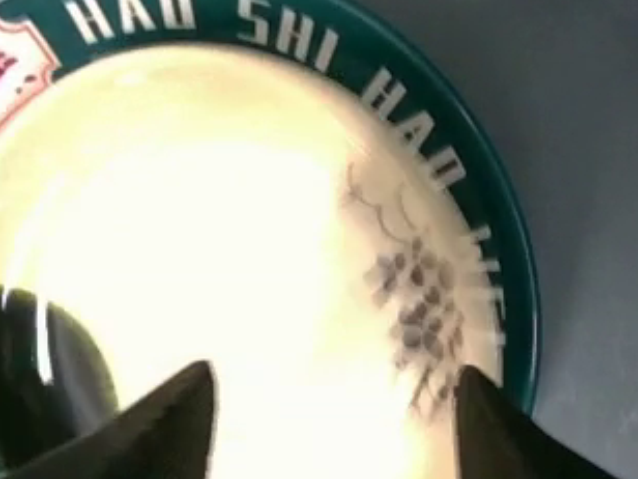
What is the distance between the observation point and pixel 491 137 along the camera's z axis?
228 millimetres

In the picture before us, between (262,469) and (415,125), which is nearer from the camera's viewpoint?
(415,125)

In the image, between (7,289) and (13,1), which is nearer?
(13,1)

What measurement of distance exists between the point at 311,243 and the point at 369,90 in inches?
1.77

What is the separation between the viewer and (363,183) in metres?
0.221

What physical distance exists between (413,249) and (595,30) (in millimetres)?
78

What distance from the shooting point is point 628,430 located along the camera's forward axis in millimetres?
231

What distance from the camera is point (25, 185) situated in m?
0.240

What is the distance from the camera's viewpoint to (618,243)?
0.225 meters

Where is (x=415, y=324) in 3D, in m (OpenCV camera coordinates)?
(0.027, 0.023, 0.222)

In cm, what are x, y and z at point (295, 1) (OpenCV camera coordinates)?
(-0.6, -6.0, 21.0)

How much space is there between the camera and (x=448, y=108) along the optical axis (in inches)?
8.17

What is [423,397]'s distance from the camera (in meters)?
0.223

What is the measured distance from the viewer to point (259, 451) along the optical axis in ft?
0.775

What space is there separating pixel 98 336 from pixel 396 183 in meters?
0.099

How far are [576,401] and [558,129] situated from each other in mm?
79

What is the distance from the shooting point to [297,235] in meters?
0.227

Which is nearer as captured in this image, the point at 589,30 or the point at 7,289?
the point at 589,30

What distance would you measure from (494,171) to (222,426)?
0.352 feet

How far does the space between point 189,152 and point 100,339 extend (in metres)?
0.062

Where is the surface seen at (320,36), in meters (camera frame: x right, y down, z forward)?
(0.001, -0.052, 0.211)
